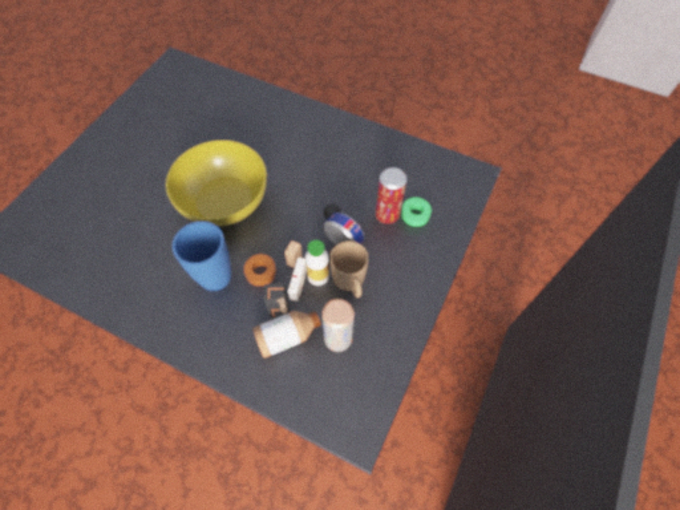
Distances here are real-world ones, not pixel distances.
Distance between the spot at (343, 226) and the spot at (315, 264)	4.0 in
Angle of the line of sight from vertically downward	29 degrees
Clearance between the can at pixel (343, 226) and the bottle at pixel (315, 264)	2.2 in
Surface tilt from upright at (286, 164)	90 degrees
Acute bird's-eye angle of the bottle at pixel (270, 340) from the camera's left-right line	24 degrees
